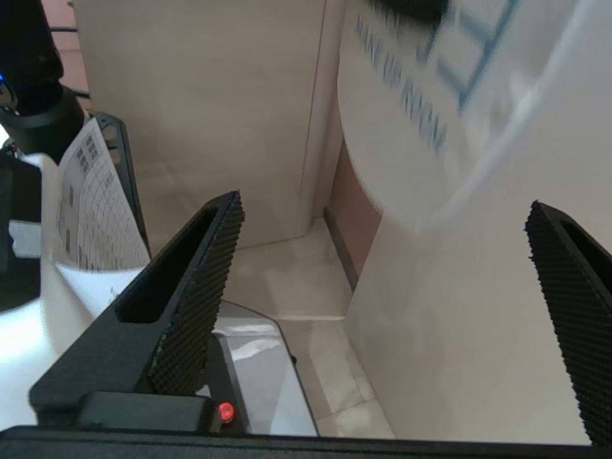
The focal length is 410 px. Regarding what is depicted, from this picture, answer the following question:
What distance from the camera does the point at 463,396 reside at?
0.569 m

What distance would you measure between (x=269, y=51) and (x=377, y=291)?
48.3 cm

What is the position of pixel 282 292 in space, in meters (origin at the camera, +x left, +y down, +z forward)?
(0.060, 0.162, 1.069)

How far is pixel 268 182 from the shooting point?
3.254ft

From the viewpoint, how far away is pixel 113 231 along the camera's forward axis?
371 millimetres

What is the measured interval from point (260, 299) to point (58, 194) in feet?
2.631

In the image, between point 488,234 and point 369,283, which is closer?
point 488,234

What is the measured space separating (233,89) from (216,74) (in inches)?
1.71

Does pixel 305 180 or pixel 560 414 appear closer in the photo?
pixel 560 414

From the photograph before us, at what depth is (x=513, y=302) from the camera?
1.398 feet

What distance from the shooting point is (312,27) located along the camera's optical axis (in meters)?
0.733

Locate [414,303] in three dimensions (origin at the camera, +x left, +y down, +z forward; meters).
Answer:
(-0.175, 0.118, 0.647)

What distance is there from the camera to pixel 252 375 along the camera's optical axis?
684mm

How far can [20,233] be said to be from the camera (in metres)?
0.228

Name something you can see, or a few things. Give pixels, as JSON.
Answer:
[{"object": "sign", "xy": [448, 83]}]

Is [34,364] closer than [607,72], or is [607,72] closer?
[34,364]

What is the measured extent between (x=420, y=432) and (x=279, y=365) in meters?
0.293

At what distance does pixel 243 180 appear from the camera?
96.3 cm
